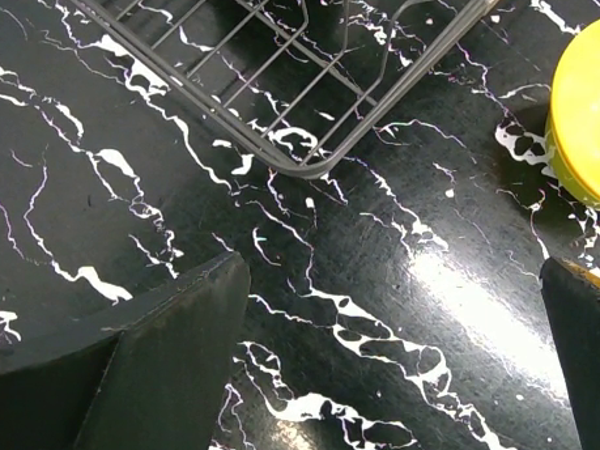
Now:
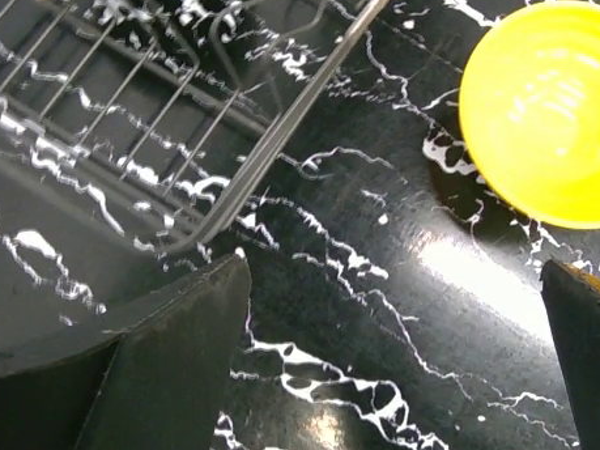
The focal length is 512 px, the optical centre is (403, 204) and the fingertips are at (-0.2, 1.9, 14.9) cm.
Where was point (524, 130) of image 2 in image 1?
[599, 127]
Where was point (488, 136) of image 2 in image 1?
[569, 125]
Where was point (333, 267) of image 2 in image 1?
[397, 230]
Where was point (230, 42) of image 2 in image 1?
[327, 7]
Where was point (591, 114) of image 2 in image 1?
out of view
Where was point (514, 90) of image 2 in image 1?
out of view
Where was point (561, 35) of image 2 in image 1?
out of view
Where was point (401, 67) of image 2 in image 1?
[484, 56]
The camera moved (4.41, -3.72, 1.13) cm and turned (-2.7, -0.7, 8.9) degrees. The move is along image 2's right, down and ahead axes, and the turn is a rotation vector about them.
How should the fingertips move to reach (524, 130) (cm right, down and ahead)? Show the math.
Match in image 1: (599, 127)
Lens distortion: small
With the camera's turn undone = (599, 127) rotated by (2.7, 0.7, -8.9) degrees = (592, 71)
Disparity in x = 592 − 524 = 68 px
Pixels from centre = 592 − 403 = 189 px
Depth = (focal length × move right − pixels from centre × move ahead) / disparity = (512 × 4.41 − 189 × 1.13) / 68 = (2257.92 − 213.57) / 68 = 2044.35 / 68 = 30.1 cm
Right of the camera = (x − centre x) × depth / focal length = (524 − 403) × 30.1 / 512 = 7.1 cm
Down from the camera = (y − centre y) × depth / focal length = (130 − 204) × 30.1 / 512 = -4.4 cm
From the fingertips = (right, down, depth) − fingertips = (7.1, -4.4, 30.1) − (-0.2, 1.9, 14.9) = (7.3, -6.3, 15.2) cm
Would the fingertips close on that exact spot? no
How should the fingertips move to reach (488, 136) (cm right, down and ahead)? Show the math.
Match in image 1: (569, 125)
Lens distortion: small
With the camera's turn undone = (569, 125) rotated by (2.7, 0.7, -8.9) degrees = (561, 74)
Disparity in x = 561 − 488 = 73 px
Pixels from centre = 561 − 403 = 158 px
Depth = (focal length × move right − pixels from centre × move ahead) / disparity = (512 × 4.41 − 158 × 1.13) / 73 = (2257.92 − 178.54) / 73 = 2079.38 / 73 = 28.5 cm
Right of the camera = (x − centre x) × depth / focal length = (488 − 403) × 28.5 / 512 = 4.7 cm
Down from the camera = (y − centre y) × depth / focal length = (136 − 204) × 28.5 / 512 = -3.8 cm
From the fingertips = (right, down, depth) − fingertips = (4.7, -3.8, 28.5) − (-0.2, 1.9, 14.9) = (4.9, -5.7, 13.6) cm
Would the fingertips close on that exact spot? no
